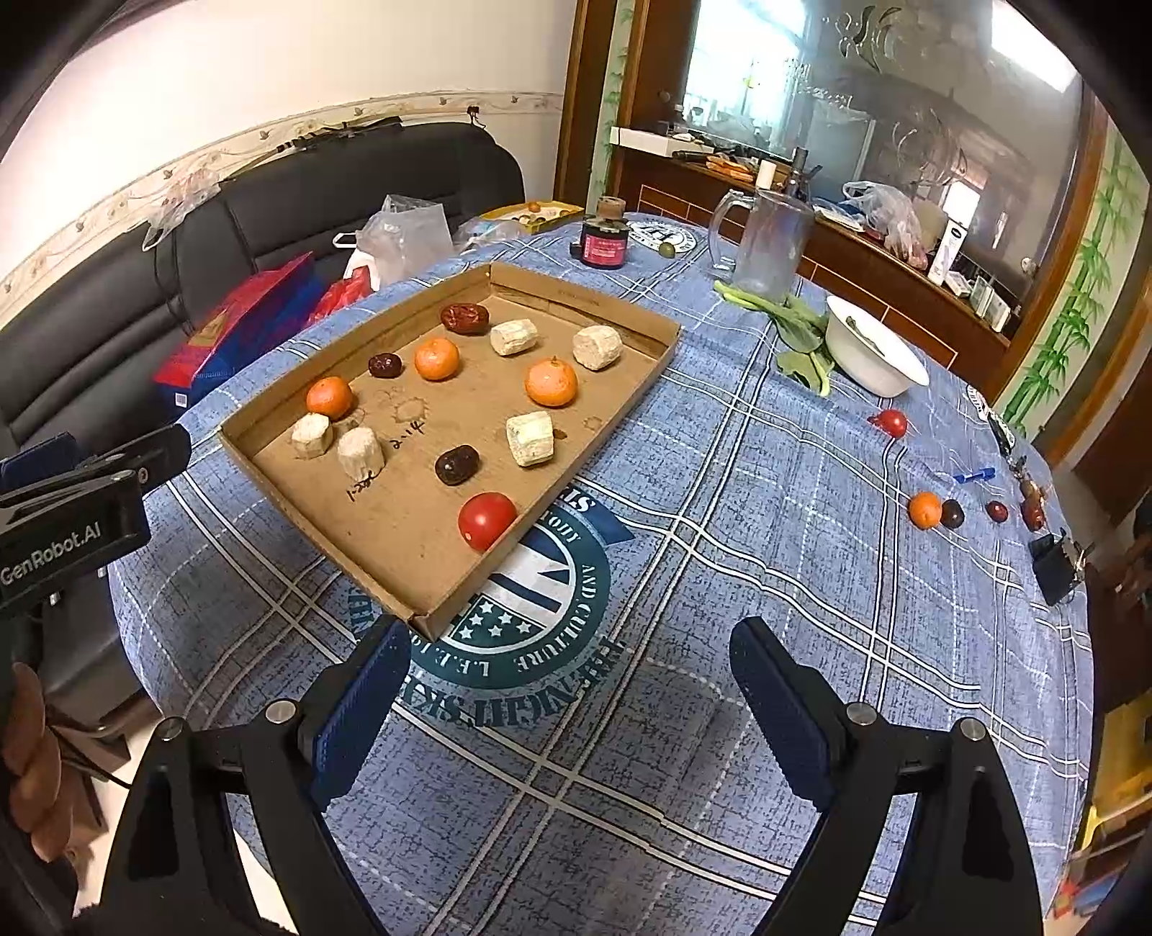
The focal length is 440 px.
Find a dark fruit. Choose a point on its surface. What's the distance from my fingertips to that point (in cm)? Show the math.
Where the fingertips would meet: at (572, 617), depth ≈ 12.9 cm
Dark fruit: at (458, 463), depth ≈ 24.6 cm
Ahead = object depth − fingertip depth = 24.6 − 12.9 = 11.7 cm
Right of the fingertips ≈ -6.4 cm
Down from the fingertips ≈ -5.5 cm
Total distance = √(ahead² + right² + down²) = √(11.7² + (-6.4)² + (-5.5)²) = 14.4 cm
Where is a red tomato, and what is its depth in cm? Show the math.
Position in the image: (489, 511)
Opposite edges: (464, 539), (505, 495)
Size in pixels = √((505 − 464)² + (539 − 495)²) = 60 px
Real size ≈ 3.0 cm
Depth = focal length × real size ÷ size in pixels = 440 × 3.0 ÷ 60 = 22.0 cm
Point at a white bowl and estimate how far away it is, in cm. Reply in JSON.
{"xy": [882, 362], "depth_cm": 35.0}
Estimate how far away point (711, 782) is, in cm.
16.6
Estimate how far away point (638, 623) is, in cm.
21.6
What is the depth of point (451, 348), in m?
0.303
